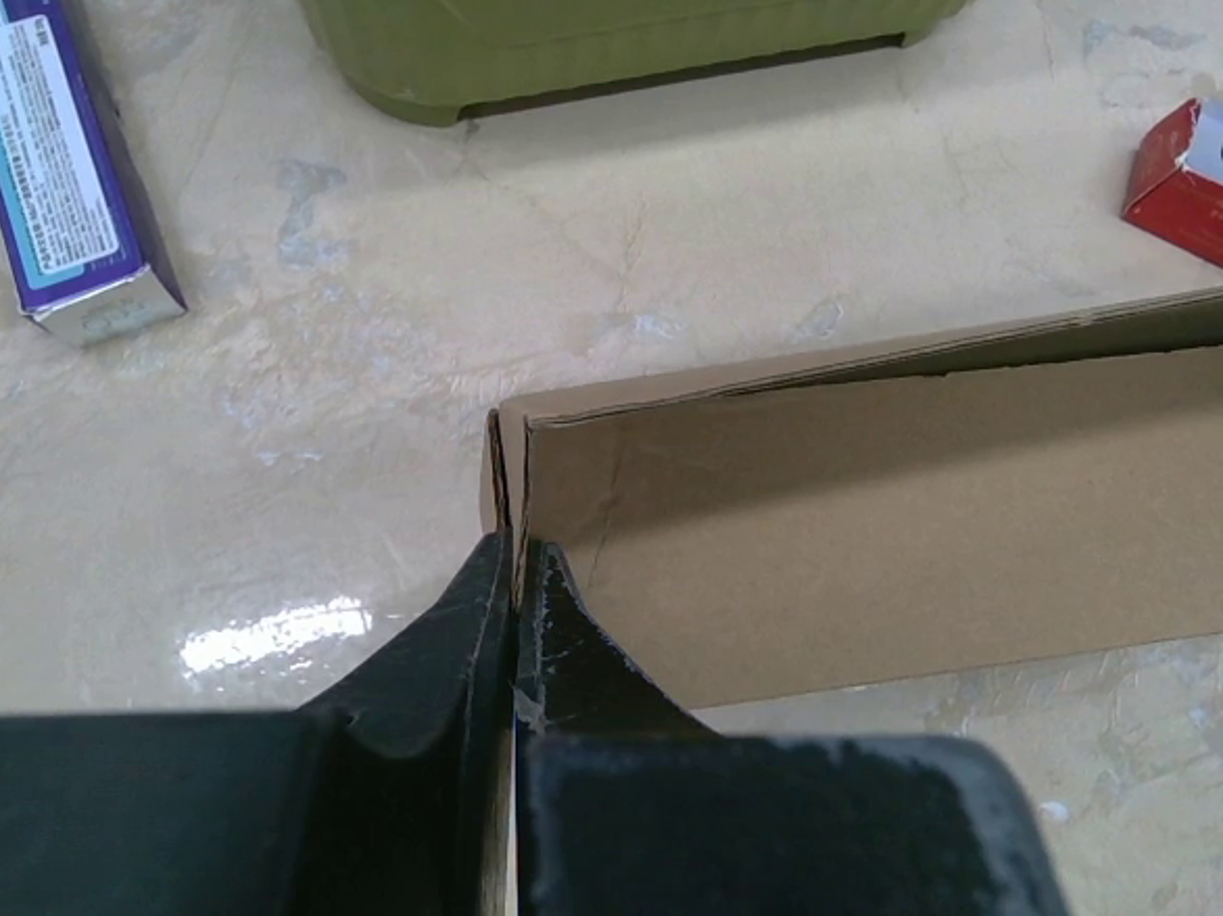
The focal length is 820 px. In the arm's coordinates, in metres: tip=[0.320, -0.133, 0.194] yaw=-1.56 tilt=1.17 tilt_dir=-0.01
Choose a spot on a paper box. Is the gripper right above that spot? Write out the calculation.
Paper box: at (869, 520)
Spot straight below the gripper: (515, 631)
Offset right in the picture ≈ 0.071 m
Offset up in the picture ≈ 0.010 m
Picture right, in the arm's axes = (cos(yaw), sin(yaw)) = (cos(-1.56), sin(-1.56)) = (0.011, -1.000)
Picture up, in the arm's axes = (-sin(yaw), cos(yaw)) = (1.000, 0.011)
Move = offset right × picture right + offset up × picture up = 0.071 × (0.011, -1.000) + 0.010 × (1.000, 0.011) = (0.011, -0.071) m
Goal = tip + move = (0.320, -0.133) + (0.011, -0.071) = (0.331, -0.204) m
Length of the move = √(0.011² + (-0.071)²) = 0.072 m
Lined up (within 0.02 m)? 0.072 ≥ 0.02, so no
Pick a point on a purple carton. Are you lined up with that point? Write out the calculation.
Purple carton: at (57, 134)
Spot straight below the gripper: (515, 631)
Offset right in the picture ≈ -0.189 m
Offset up in the picture ≈ 0.189 m
Picture right, in the arm's axes = (cos(yaw), sin(yaw)) = (cos(-1.56), sin(-1.56)) = (0.011, -1.000)
Picture up, in the arm's axes = (-sin(yaw), cos(yaw)) = (1.000, 0.011)
Move = offset right × picture right + offset up × picture up = -0.189 × (0.011, -1.000) + 0.189 × (1.000, 0.011) = (0.187, 0.191) m
Goal = tip + move = (0.320, -0.133) + (0.187, 0.191) = (0.507, 0.058) m
Length of the move = √(0.187² + 0.191²) = 0.267 m
Lined up (within 0.02 m)? 0.267 ≥ 0.02, so no
